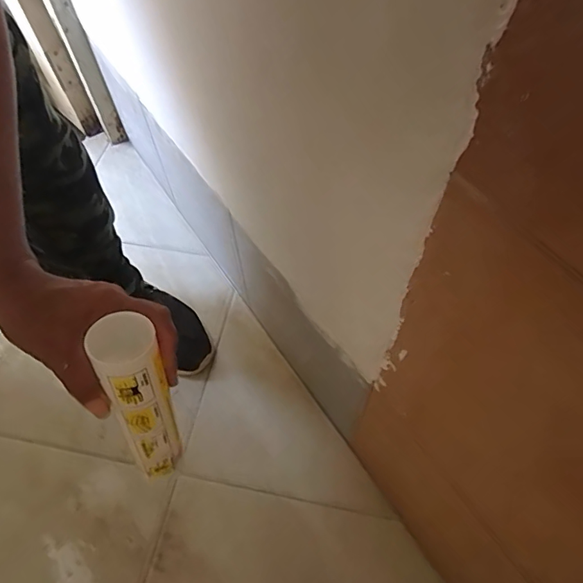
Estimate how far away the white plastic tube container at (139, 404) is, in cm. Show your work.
Opposite edges: (100, 318), (171, 473)
True size ~ 15.1 cm
Apparent size = sqrt((171 - 100)**2 + (473 - 318)**2) = 170 px
Focal length ~ 460 px
Distance from the camera = focal length * true size / apparent size = 460 * 15.1 / 170 = 40.9 cm
